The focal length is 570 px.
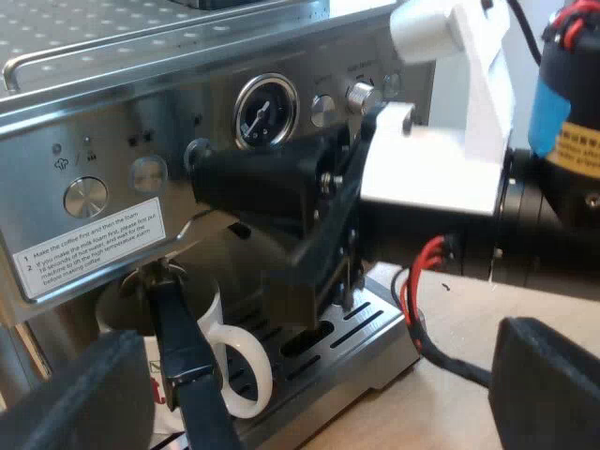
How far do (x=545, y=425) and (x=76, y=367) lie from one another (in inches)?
3.17

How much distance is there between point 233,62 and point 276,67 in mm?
28

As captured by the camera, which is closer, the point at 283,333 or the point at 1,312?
the point at 1,312

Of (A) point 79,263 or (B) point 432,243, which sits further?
(A) point 79,263

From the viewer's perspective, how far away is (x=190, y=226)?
0.981ft

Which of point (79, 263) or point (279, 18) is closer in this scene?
point (79, 263)

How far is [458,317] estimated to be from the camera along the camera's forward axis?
588 millimetres

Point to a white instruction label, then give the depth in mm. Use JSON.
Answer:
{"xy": [90, 248], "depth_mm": 263}

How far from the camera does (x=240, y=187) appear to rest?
0.853 ft

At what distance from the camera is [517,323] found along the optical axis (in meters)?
0.111

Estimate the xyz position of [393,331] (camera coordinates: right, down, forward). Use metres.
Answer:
(0.074, 0.079, 0.491)

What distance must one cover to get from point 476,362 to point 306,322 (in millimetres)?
388

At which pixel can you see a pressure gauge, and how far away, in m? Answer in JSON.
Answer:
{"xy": [265, 112], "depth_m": 0.306}

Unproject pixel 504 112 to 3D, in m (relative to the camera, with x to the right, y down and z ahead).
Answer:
(0.072, -0.046, 0.209)

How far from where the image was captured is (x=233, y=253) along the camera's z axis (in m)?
0.482

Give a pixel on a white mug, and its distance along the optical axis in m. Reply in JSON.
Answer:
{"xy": [236, 364], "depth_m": 0.458}

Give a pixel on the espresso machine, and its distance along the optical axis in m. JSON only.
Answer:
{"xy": [112, 103], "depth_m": 0.241}

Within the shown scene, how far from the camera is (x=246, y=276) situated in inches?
19.91

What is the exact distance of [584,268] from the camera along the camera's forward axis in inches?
8.04

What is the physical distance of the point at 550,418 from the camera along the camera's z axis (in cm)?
9.7

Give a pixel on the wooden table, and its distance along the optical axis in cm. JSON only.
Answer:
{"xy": [450, 327], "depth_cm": 57.5}

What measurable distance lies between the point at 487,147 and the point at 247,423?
0.285 metres
